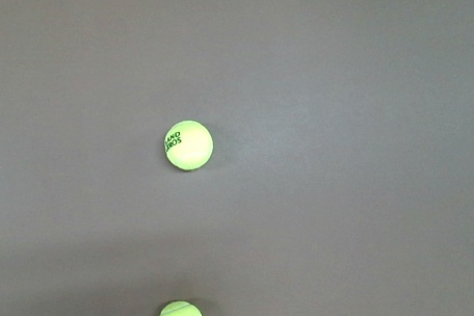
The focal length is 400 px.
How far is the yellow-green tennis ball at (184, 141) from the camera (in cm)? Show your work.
Actual size: about 6.7 cm
Edge pixels: (171, 128), (206, 163)
Apparent size = sqrt((206 - 171)^2 + (163 - 128)^2) = 49 px
Distance from the camera = focal length * actual size / apparent size = 400 * 6.7 / 49 = 54.7 cm
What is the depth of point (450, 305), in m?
0.600
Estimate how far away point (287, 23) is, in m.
0.588
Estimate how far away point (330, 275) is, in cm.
60.1
